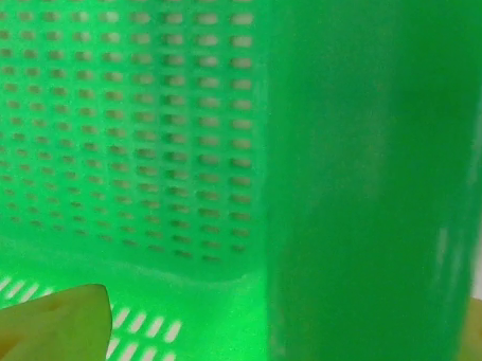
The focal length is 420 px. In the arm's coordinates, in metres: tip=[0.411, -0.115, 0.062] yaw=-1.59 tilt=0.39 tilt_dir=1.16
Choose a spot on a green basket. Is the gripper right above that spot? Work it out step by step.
Green basket: at (218, 74)
Spot straight below the gripper: (306, 208)
Error right in the image ≈ -0.030 m
Error up in the image ≈ 0.043 m
Image right, in the arm's axes = (cos(yaw), sin(yaw)) = (cos(-1.59), sin(-1.59)) = (-0.019, -1.000)
Image up, in the arm's axes = (-sin(yaw), cos(yaw)) = (1.000, -0.019)
Move = error right × image right + error up × image up = -0.030 × (-0.019, -1.000) + 0.043 × (1.000, -0.019) = (0.044, 0.029) m
New position = tip + move = (0.411, -0.115) + (0.044, 0.029) = (0.455, -0.086) m
Length of the move = √(0.044² + 0.029²) = 0.053 m
Lined up (within 0.02 m)? 0.053 ≥ 0.02, so no
